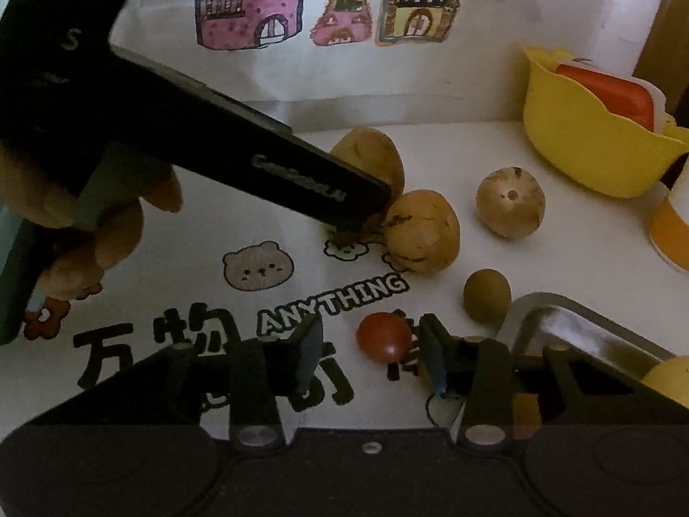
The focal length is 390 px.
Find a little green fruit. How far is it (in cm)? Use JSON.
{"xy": [487, 295], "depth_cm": 19.7}
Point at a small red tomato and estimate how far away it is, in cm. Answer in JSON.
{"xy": [384, 336], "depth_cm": 16.9}
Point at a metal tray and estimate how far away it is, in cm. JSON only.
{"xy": [576, 329], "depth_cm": 20.4}
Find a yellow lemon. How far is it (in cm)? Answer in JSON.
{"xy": [688, 387], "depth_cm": 12.8}
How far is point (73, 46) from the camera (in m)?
0.07
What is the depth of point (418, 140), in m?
0.35
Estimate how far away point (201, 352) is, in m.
0.16
